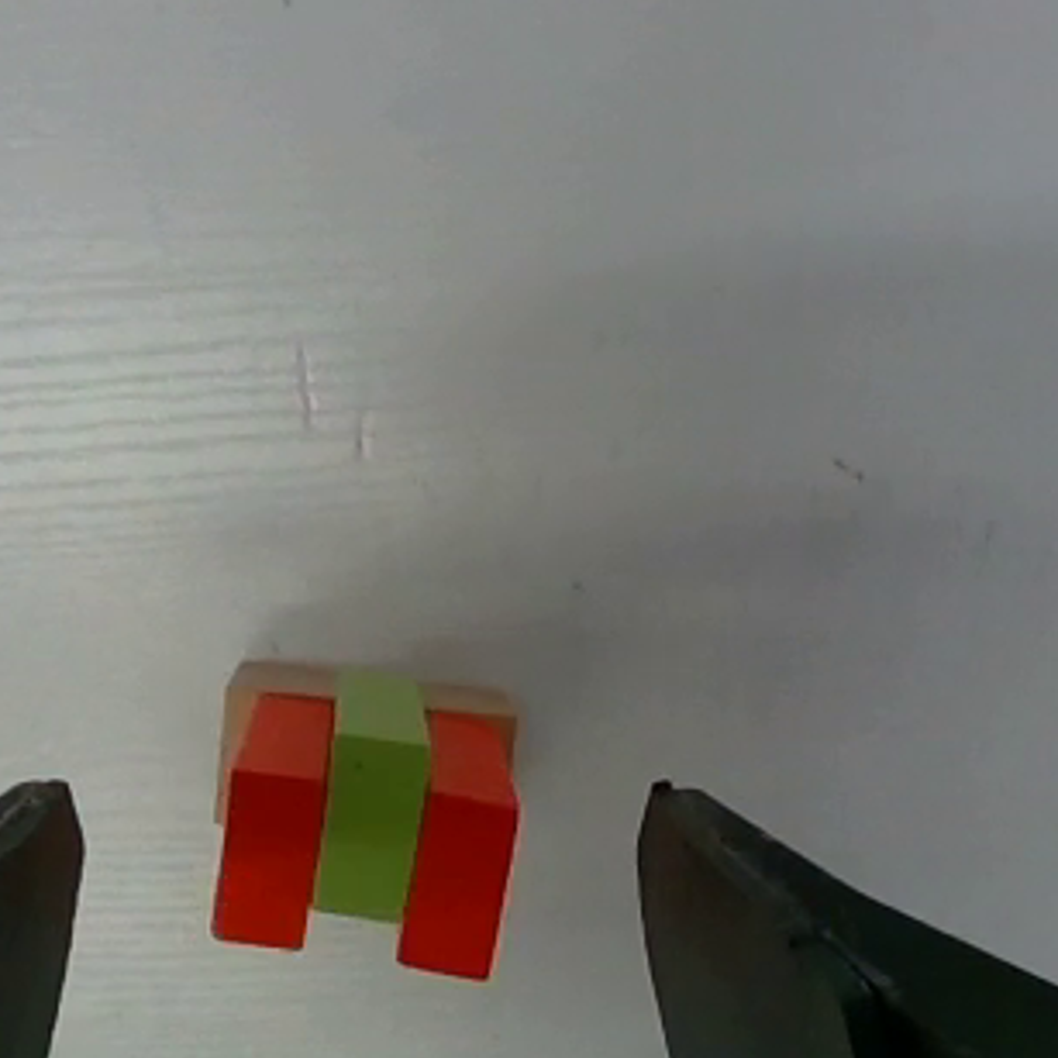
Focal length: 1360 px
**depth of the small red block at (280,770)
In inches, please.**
About 7.2 in from the camera.

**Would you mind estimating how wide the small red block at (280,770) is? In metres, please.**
About 0.013 m, judging by the image.

